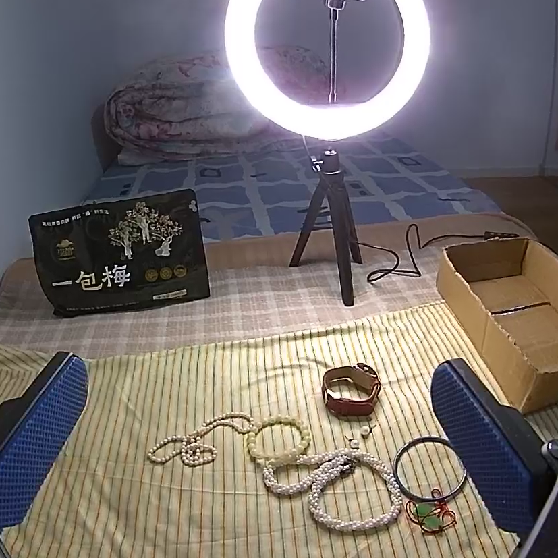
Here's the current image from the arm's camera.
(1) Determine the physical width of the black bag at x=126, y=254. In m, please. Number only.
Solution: 0.15
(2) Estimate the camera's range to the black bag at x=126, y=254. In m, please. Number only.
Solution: 0.54
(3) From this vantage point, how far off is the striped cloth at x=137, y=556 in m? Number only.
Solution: 0.25
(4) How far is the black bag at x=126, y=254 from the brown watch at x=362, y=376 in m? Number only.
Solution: 0.34
